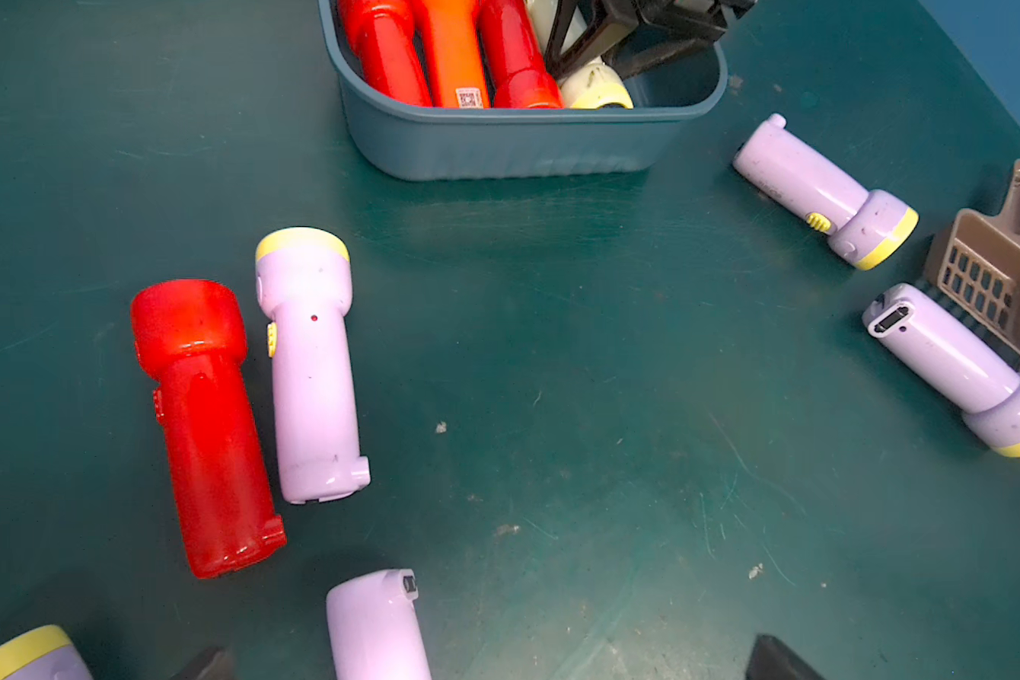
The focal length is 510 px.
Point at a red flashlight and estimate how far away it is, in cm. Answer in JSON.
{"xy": [189, 336], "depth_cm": 21.4}
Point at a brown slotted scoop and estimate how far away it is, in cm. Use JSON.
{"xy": [986, 270], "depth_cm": 37.7}
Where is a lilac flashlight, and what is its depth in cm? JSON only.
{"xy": [1017, 413], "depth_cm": 30.3}
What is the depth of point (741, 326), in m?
0.33
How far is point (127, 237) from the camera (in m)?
0.27
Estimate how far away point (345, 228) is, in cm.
29.3
